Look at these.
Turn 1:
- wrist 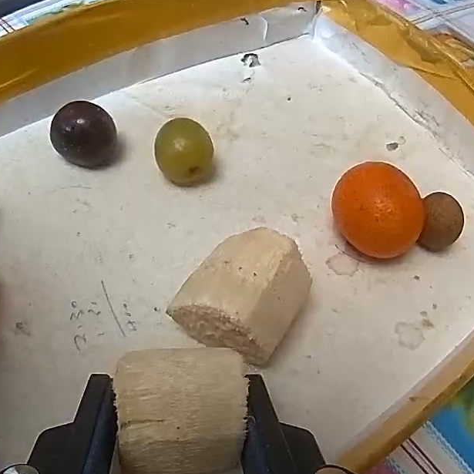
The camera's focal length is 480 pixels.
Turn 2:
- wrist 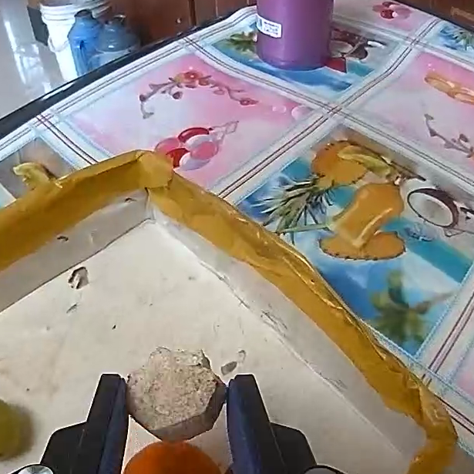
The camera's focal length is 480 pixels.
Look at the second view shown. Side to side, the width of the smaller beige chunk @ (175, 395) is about two centimetres.
